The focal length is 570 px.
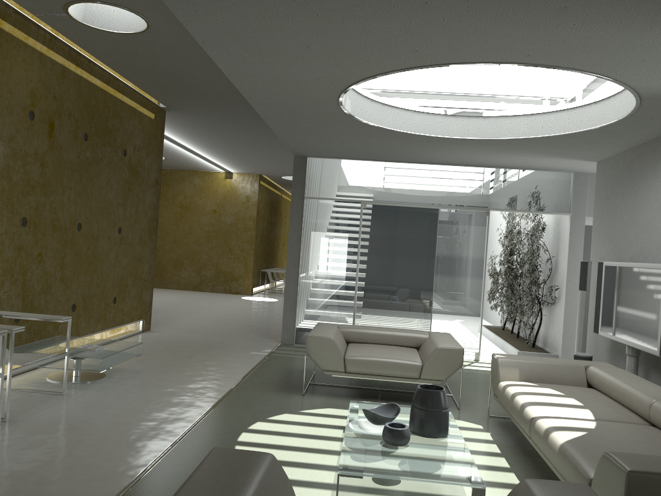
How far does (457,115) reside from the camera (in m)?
6.18

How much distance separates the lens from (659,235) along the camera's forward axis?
5371mm

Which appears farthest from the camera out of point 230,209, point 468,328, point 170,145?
point 230,209

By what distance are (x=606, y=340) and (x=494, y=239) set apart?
21.7 feet

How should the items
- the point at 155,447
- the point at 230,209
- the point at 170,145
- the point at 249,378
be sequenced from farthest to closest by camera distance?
1. the point at 230,209
2. the point at 170,145
3. the point at 249,378
4. the point at 155,447

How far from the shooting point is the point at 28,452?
357 centimetres

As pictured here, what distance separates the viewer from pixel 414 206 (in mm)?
8002

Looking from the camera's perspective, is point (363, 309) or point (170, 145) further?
point (170, 145)

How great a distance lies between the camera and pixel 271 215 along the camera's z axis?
57.9ft

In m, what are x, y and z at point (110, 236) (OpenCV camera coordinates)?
(-2.73, -0.14, 7.10)

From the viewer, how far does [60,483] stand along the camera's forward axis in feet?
10.4

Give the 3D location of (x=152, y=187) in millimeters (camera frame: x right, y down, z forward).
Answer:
(-2585, -874, 8290)

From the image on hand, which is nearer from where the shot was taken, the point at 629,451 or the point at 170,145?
the point at 629,451

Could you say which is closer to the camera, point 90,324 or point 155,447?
point 155,447

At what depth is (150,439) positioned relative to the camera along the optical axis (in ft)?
13.0

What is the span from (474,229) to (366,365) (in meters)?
3.38

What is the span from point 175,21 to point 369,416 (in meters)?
3.71

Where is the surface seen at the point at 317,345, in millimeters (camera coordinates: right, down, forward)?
(-119, 921, 5390)

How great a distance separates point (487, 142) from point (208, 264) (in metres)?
10.6

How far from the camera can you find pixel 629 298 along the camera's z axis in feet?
17.7

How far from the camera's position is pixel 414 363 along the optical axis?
17.4 feet

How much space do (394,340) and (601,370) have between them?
210 cm

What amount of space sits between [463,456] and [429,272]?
15.3ft
